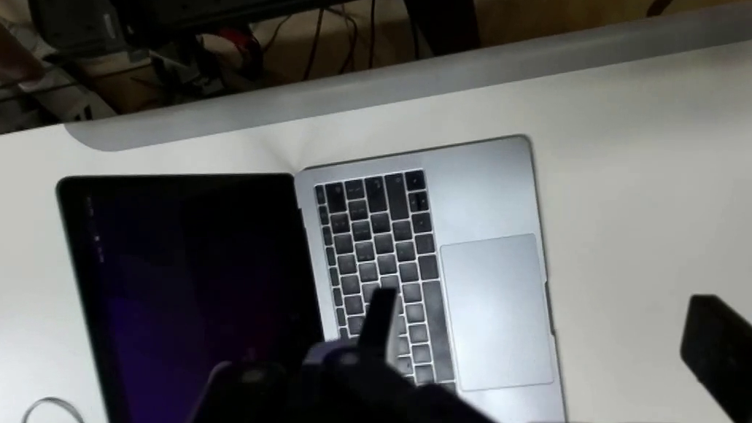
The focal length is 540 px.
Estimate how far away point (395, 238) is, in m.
0.487
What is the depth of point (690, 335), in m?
0.157
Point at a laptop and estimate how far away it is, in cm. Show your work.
Pixel: (233, 264)
Opposite edges: (91, 345), (543, 254)
Size in the image = sqrt((543 - 91)^2 + (345 - 254)^2) = 461 px
True size: about 33.9 cm
Distance = focal length * true size / size in the image = 540 * 33.9 / 461 = 39.7 cm
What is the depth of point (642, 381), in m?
0.484
